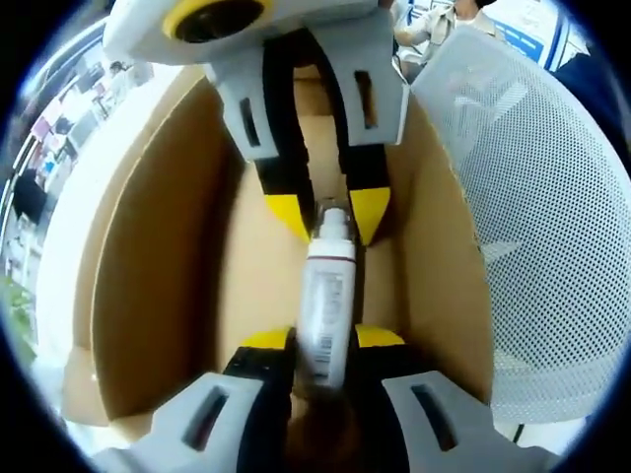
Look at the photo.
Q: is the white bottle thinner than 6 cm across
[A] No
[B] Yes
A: B
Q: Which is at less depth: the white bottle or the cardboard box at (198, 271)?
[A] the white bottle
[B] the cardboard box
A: A
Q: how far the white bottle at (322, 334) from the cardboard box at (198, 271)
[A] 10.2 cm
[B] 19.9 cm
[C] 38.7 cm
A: A
